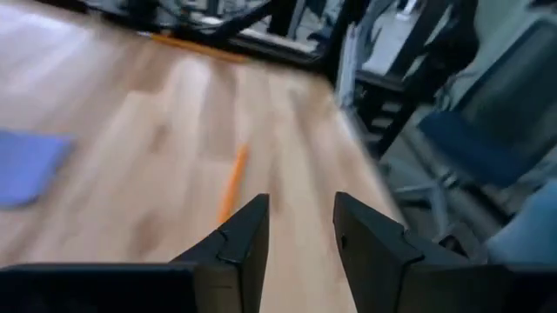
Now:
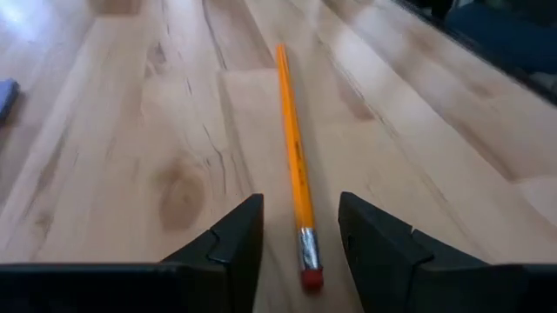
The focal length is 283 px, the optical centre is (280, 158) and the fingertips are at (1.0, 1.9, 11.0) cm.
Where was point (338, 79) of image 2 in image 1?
[273, 180]
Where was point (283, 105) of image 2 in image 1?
[229, 190]
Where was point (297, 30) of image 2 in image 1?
[262, 134]
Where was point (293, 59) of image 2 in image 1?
[249, 158]
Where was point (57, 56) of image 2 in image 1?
[97, 119]
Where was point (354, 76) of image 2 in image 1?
[284, 180]
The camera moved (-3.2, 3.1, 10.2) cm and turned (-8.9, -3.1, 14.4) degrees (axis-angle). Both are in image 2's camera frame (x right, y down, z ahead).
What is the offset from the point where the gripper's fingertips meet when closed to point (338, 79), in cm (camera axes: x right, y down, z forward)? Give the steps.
Same point in image 1: (273, 180)
Lens distortion: small
Corrected for the turn = (273, 180) rotated by (8.9, 3.1, -14.4) degrees = (288, 136)
Disparity in y = 136 − 79 = 57 px
Pixels from centre = 136 − 158 = -22 px
Depth = (focal length × move down − pixels from centre × move ahead) / disparity = (283 × 3.1 − (-22) × 10.2) / 57 = (877.3 − (-224.4)) / 57 = 1101.7 / 57 = 19.3 cm
Right of the camera = (x − centre x) × depth / focal length = (338 − 280) × 19.3 / 283 = 4.0 cm
Down from the camera = (y − centre y) × depth / focal length = (79 − 158) × 19.3 / 283 = -5.4 cm
From the fingertips = (right, down, depth) − fingertips = (4.0, -5.4, 19.3) − (1.0, 1.9, 11.0) = (3.0, -7.3, 8.3) cm
Between the fingers? no
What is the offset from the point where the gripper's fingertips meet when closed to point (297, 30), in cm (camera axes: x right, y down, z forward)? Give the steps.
Same point in image 1: (262, 134)
Lens distortion: small
Corrected for the turn = (262, 134) rotated by (8.9, 3.1, -14.4) degrees = (266, 93)
Disparity in y = 93 − 30 = 63 px
Pixels from centre = 93 − 158 = -65 px
Depth = (focal length × move down − pixels from centre × move ahead) / disparity = (283 × 3.1 − (-65) × 10.2) / 63 = (877.3 − (-663)) / 63 = 1540.3 / 63 = 24.4 cm
Right of the camera = (x − centre x) × depth / focal length = (297 − 280) × 24.4 / 283 = 1.5 cm
Down from the camera = (y − centre y) × depth / focal length = (30 − 158) × 24.4 / 283 = -11.0 cm
From the fingertips = (right, down, depth) − fingertips = (1.5, -11.0, 24.4) − (1.0, 1.9, 11.0) = (0.5, -12.9, 13.4) cm
Between the fingers? no
